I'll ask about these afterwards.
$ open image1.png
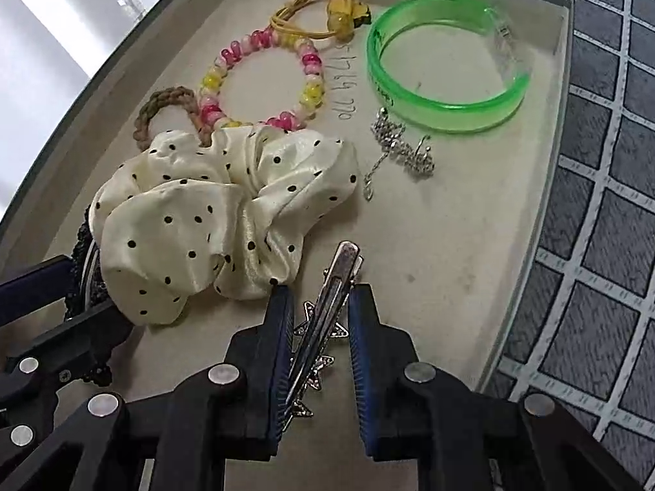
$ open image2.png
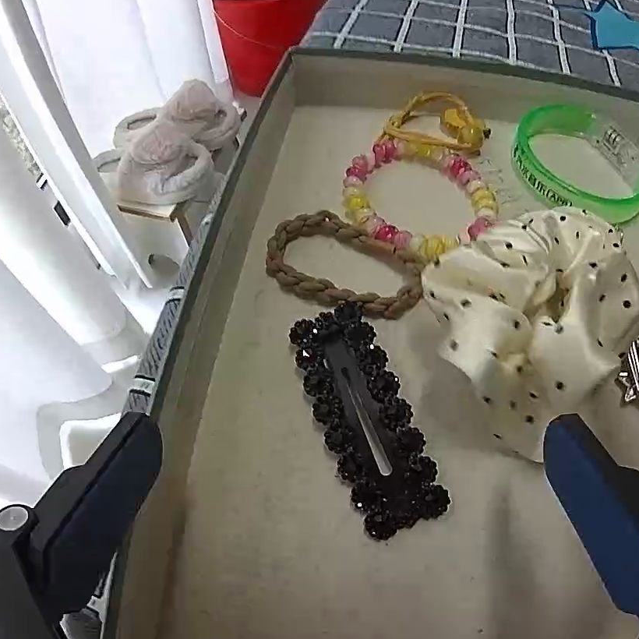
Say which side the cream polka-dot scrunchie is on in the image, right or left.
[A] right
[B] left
[A]
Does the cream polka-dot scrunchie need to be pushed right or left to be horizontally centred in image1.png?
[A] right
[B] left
[A]
